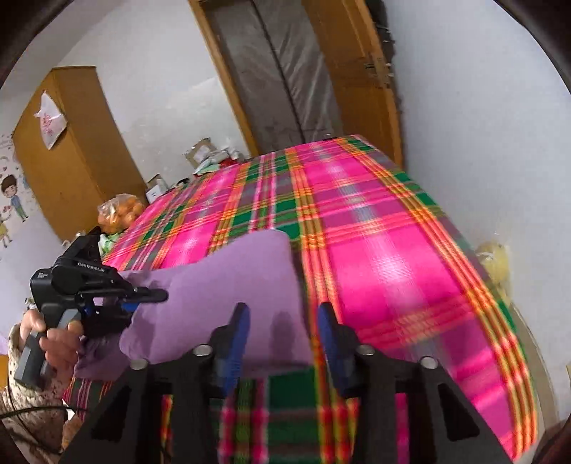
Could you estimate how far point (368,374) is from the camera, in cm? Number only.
6.3
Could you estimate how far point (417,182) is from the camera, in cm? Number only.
115.4
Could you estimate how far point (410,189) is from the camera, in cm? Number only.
28.3
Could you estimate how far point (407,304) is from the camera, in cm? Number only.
16.2
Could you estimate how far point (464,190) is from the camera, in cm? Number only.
72.2
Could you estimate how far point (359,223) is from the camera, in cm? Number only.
25.9
